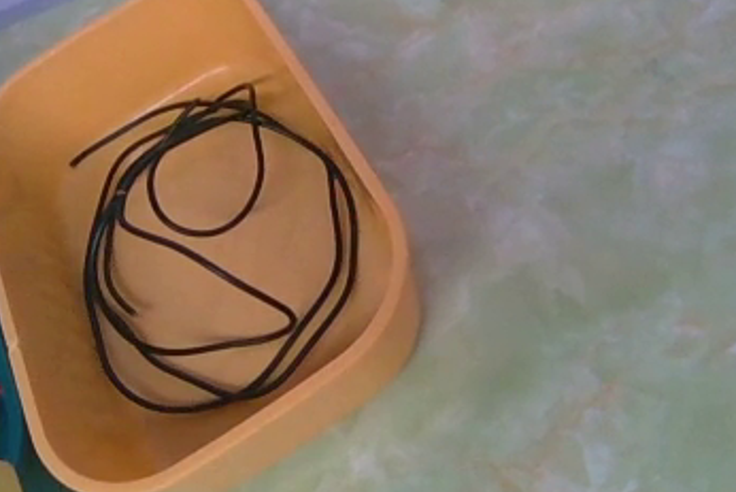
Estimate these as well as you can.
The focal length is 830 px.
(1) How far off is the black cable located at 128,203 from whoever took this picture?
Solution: 17.3 inches
